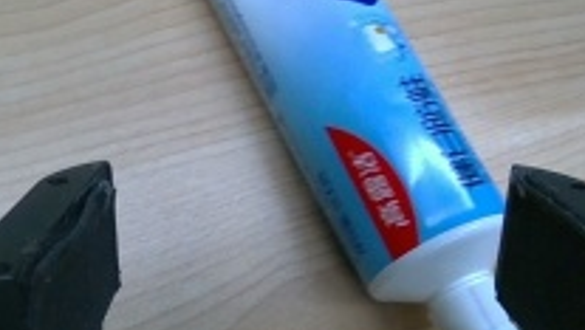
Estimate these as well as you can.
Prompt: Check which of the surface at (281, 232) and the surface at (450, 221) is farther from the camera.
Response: the surface at (281, 232)

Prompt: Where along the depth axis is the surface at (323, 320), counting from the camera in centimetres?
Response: 15.5 cm

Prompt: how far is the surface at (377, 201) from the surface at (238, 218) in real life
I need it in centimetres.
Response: 4.3 cm

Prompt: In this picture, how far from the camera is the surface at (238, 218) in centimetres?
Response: 16.4 cm

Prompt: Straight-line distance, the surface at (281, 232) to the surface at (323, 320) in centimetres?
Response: 2.5 cm

